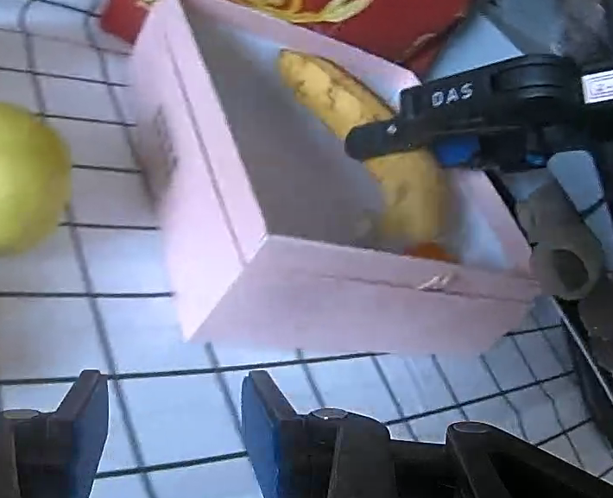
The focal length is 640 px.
**Question:** Along the viewing direction, how far away is point (70, 122)?
**Answer:** ~31.5 cm.

**Question:** Distance of point (486, 281) from the lens?
**Answer:** ~30.9 cm.

**Question:** Is point (44, 245) set back farther from the camera than point (351, 134)? (Y/N)
**Answer:** N.

**Question:** Is point (268, 57) nearer the camera than point (27, 100), or is it the reverse?
**Answer:** Point (27, 100).

**Question:** How far does point (385, 289) lie from the point of view of this shot?
**Answer:** ~28.3 cm.

**Question:** How far is point (70, 122) located from point (27, 100)?
**Answer:** ~2.7 cm.

